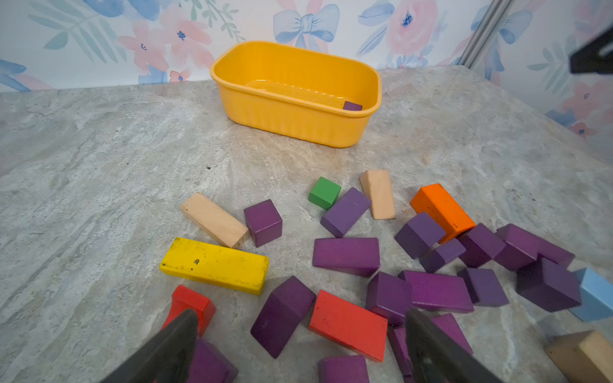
Sorting by position in the frame with the highest in the image listed first, which of the red block located at <186, 298> or the green cube located at <324, 193> comes first? Answer: The green cube
To make the red block located at <186, 298> bump the orange block located at <345, 323> by a sideways shove, should the shove go rightward or leftward, as the camera sees it? Answer: Rightward
If this photo were turned upside down, would the red block located at <186, 298> show up to the left or right of the green cube located at <324, 193>? Answer: Right
Moving from the yellow block located at <222, 266> to the green cube located at <324, 193>, does the horizontal pixel coordinate increase? Answer: Yes
Starting at the orange block located at <345, 323> in the picture, which horizontal direction leads away from the yellow block located at <222, 266>, left or right? Answer: Right
